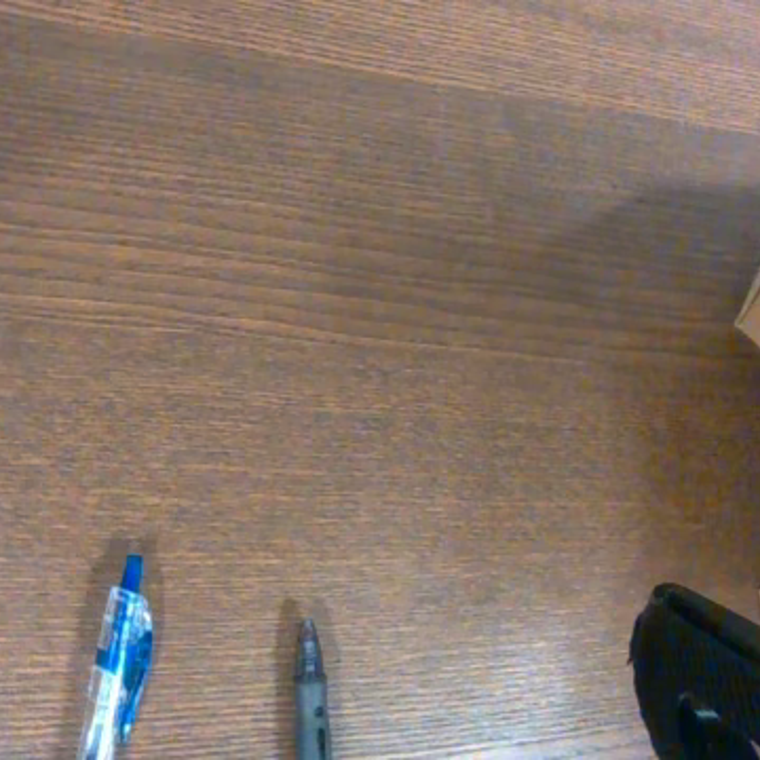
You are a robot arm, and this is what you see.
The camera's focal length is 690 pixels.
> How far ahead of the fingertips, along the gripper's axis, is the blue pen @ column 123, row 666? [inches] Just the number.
2.9
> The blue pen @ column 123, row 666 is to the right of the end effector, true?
No
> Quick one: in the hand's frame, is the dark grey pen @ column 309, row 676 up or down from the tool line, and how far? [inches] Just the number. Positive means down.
4.2
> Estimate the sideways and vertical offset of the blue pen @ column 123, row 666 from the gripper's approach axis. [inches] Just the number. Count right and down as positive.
-2.2, 3.6
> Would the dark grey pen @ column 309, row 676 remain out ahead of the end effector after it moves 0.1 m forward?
No
